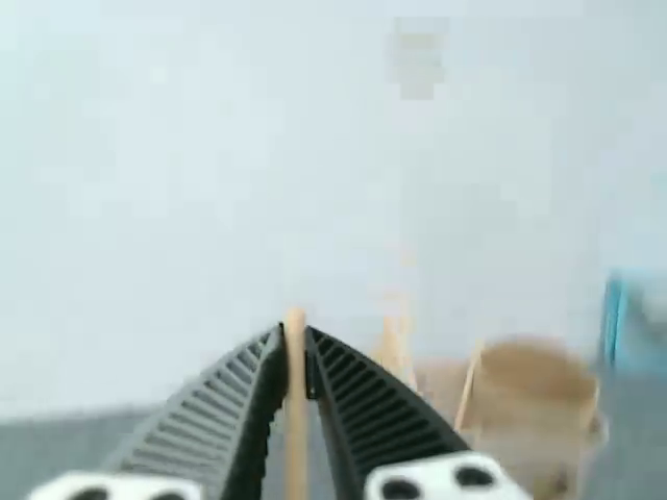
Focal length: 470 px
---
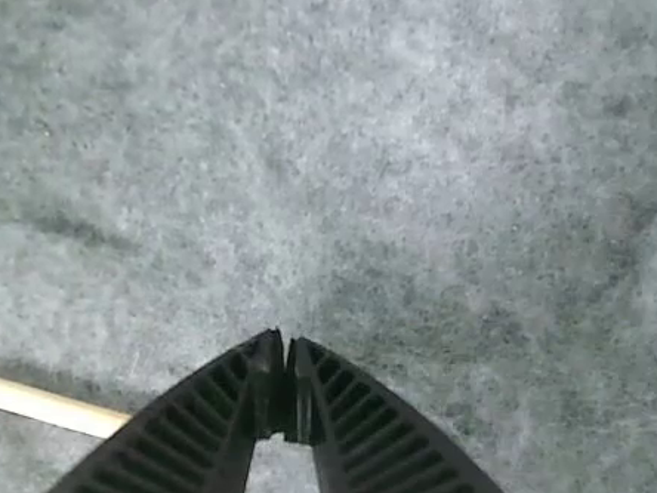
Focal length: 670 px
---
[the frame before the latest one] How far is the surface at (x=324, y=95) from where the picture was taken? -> 0.443 m
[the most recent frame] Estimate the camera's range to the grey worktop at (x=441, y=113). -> 0.142 m
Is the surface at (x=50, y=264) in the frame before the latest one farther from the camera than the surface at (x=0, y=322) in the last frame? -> yes
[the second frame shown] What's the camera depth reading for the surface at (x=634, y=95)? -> 0.141 m
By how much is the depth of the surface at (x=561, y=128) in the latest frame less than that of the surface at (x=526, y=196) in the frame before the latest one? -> 0.382 m
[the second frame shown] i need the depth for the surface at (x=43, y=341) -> 0.141 m
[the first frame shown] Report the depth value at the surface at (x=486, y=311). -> 0.580 m
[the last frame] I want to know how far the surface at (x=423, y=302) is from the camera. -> 0.142 m
